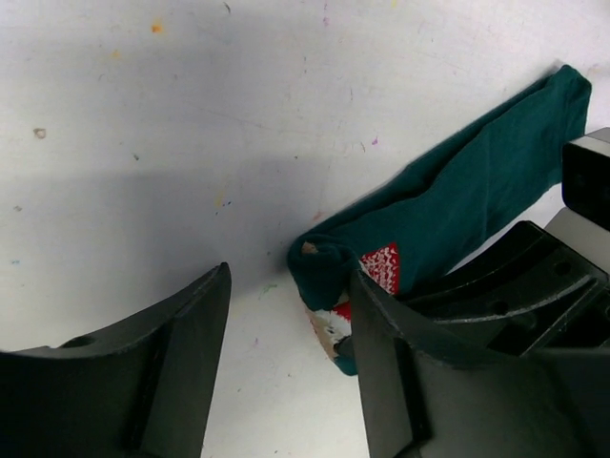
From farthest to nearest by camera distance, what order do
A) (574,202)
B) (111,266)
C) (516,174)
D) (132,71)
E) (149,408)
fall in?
(516,174) → (574,202) → (111,266) → (132,71) → (149,408)

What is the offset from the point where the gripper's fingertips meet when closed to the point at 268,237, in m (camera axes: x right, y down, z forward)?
(-0.009, -0.015, 0.008)

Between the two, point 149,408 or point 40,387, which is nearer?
point 40,387

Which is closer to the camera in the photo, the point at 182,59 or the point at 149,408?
the point at 149,408

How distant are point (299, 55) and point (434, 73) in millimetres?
71

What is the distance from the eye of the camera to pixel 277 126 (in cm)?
13.8

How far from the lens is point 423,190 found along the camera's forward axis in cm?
19.1

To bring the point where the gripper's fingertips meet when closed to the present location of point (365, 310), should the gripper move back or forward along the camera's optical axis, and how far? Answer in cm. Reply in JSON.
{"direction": "back", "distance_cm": 3.7}

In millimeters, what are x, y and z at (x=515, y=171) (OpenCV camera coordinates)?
(130, -37, 227)

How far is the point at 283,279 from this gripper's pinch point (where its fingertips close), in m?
0.02

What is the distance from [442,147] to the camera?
0.19 metres

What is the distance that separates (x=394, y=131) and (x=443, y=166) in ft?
0.14

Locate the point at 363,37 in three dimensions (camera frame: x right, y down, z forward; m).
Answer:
(0.023, -0.074, 0.141)

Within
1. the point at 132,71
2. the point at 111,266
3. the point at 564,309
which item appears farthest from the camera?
the point at 564,309

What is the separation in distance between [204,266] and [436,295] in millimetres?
123

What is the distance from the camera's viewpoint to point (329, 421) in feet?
0.82

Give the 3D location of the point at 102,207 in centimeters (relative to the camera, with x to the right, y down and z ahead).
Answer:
(-6.4, -0.8, 11.8)

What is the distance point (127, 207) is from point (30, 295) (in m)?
0.04

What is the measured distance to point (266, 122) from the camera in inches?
5.32

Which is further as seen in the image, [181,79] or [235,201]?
[235,201]

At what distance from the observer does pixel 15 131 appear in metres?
0.10

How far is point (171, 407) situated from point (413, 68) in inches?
6.10

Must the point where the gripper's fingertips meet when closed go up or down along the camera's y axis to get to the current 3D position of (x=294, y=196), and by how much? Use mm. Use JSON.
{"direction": "up", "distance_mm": 32}

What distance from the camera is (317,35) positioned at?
13.1 centimetres

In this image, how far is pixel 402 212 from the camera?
183 mm

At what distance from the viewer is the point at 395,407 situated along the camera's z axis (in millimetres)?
75

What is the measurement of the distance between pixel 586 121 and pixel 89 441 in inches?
12.05
